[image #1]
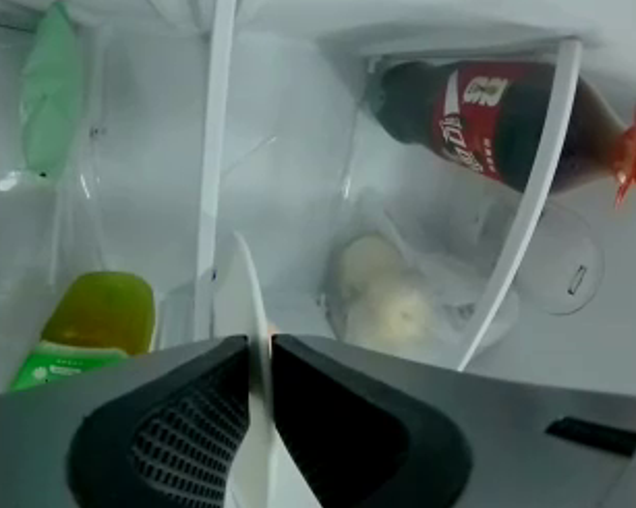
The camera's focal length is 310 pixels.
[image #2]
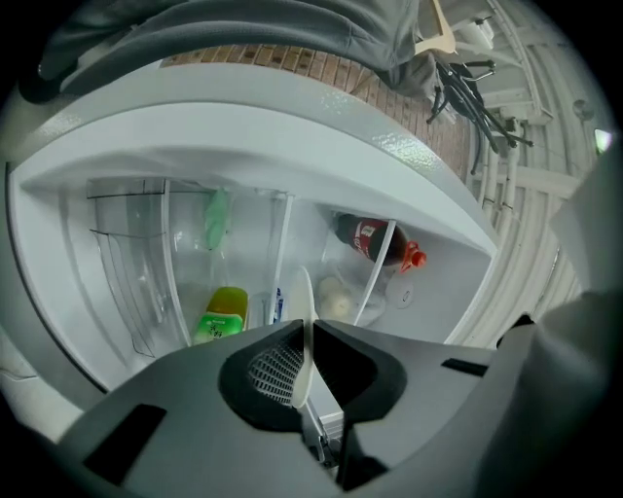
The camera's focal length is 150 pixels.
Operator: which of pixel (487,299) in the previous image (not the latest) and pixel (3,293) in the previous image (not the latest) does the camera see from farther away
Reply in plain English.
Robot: Looks like pixel (3,293) in the previous image (not the latest).
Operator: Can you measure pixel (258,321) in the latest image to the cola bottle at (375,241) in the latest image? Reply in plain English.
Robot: It comes to 41.5 centimetres.
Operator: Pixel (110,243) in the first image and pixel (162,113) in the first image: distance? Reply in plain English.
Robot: Just about 19.6 centimetres.
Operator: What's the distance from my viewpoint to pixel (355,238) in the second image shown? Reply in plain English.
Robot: Approximately 36.9 centimetres.
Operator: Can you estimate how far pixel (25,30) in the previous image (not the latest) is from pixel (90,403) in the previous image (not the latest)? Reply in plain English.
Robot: About 30.1 centimetres.
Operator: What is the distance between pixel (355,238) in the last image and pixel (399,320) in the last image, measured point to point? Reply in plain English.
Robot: Estimated: 31.5 centimetres.
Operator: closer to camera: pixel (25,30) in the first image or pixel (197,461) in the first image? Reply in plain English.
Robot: Pixel (197,461) in the first image.
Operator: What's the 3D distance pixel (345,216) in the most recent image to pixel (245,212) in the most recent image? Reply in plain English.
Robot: It's about 31.2 centimetres.
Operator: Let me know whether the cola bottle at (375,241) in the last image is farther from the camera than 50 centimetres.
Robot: Nope
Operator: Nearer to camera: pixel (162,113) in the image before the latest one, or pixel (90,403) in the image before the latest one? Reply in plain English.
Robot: Pixel (90,403) in the image before the latest one is nearer.
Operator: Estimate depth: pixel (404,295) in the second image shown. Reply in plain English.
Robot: Approximately 40.1 centimetres.
